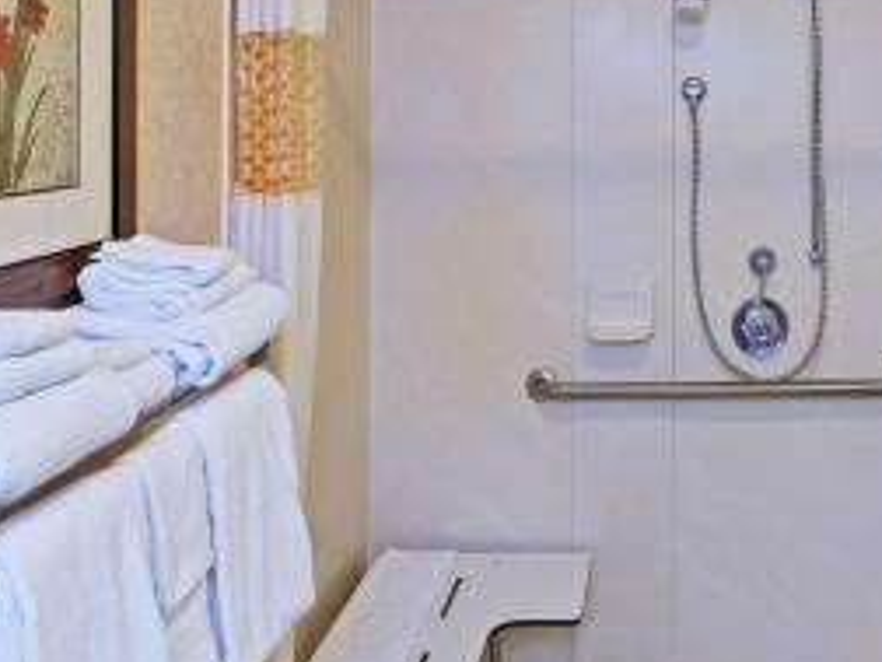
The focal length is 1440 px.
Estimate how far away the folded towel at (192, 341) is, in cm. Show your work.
Opposite edges: (79, 331), (286, 301)
Physical size ≈ 24.9 cm
Size in the image = √((286 - 79)² + (331 - 301)²) = 209 px
Distance = focal length · physical size / size in the image = 1440 · 24.9 / 209 = 171.6 cm
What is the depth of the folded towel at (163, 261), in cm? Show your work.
Opposite edges: (99, 247), (235, 268)
Physical size ≈ 17.3 cm
Size in the image = √((235 - 99)² + (268 - 247)²) = 138 px
Distance = focal length · physical size / size in the image = 1440 · 17.3 / 138 = 180.5 cm
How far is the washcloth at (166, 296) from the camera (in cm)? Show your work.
Opposite edges: (78, 286), (255, 280)
Physical size ≈ 21.7 cm
Size in the image = √((255 - 78)² + (286 - 280)²) = 177 px
Distance = focal length · physical size / size in the image = 1440 · 21.7 / 177 = 176.5 cm
